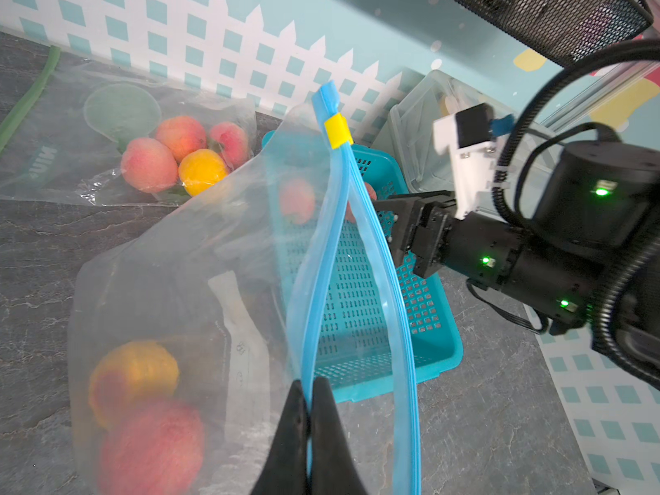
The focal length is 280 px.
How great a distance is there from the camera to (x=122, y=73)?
1.431 feet

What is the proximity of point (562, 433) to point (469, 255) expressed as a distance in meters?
0.597

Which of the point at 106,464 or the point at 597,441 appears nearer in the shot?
the point at 106,464

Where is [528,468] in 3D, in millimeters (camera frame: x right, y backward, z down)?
(343, -522, 362)

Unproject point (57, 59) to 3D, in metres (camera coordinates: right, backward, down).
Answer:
(-0.424, -0.390, -0.273)

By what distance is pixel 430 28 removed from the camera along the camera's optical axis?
0.523 metres

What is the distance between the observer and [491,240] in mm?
245

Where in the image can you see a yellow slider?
[338,131]

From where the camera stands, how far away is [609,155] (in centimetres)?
18.2

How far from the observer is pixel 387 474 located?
39.8 centimetres

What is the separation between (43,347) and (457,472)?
1.883 ft

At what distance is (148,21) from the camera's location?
0.423m

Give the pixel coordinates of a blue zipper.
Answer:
[302, 325]

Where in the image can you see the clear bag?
[175, 279]

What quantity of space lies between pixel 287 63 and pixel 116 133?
0.325 meters

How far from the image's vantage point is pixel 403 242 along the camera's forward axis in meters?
0.268

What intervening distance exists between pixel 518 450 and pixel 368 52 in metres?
0.740

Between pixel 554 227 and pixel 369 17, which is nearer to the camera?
pixel 554 227

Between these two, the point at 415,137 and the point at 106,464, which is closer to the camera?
the point at 106,464

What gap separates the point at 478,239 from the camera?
0.819ft
